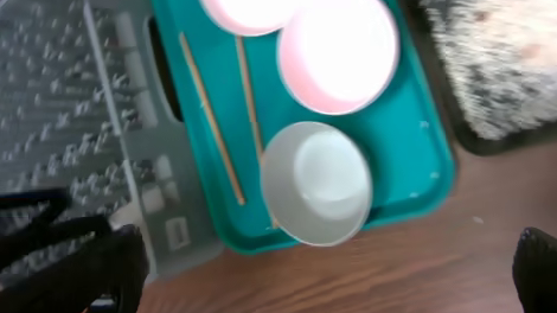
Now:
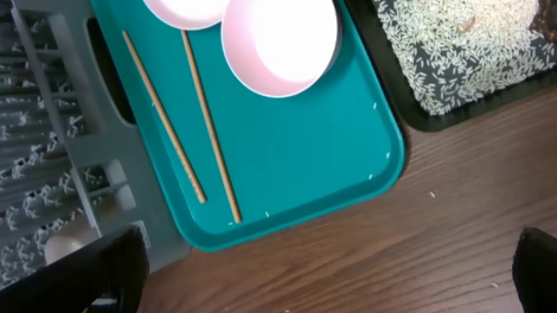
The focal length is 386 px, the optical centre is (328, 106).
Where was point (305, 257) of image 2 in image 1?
[339, 270]
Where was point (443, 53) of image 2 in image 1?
[502, 78]
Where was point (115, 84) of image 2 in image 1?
[168, 83]
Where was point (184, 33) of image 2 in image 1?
[239, 39]
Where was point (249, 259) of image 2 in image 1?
[282, 265]
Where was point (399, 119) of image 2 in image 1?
[452, 139]
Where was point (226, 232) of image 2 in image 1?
[263, 237]
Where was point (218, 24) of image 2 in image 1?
[275, 33]
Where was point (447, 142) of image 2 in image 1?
[498, 168]
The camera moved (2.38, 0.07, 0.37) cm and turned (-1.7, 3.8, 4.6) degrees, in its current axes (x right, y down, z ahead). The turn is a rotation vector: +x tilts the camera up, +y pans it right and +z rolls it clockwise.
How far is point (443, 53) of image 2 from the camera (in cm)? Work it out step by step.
In image 1: (502, 78)
Lens distortion: small
Corrected for the turn = (502, 78) rotated by (1.7, -3.8, -4.6) degrees = (469, 55)
Disparity in x = 469 - 443 = 26 px
Pixels from centre = 469 - 328 = 141 px
Depth = (focal length × move right - pixels from centre × move ahead) / disparity = (386 × 2.38 - 141 × 0.37) / 26 = (918.68 - 52.17) / 26 = 866.51 / 26 = 33.3 cm
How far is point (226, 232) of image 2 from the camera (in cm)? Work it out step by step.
In image 1: (263, 237)
Lens distortion: small
Corrected for the turn = (263, 237) rotated by (1.7, -3.8, -4.6) degrees = (247, 232)
Disparity in x = 247 - 226 = 21 px
Pixels from centre = 247 - 328 = -81 px
Depth = (focal length × move right - pixels from centre × move ahead) / disparity = (386 × 2.38 - (-81) × 0.37) / 21 = (918.68 - (-29.97)) / 21 = 948.65 / 21 = 45.2 cm
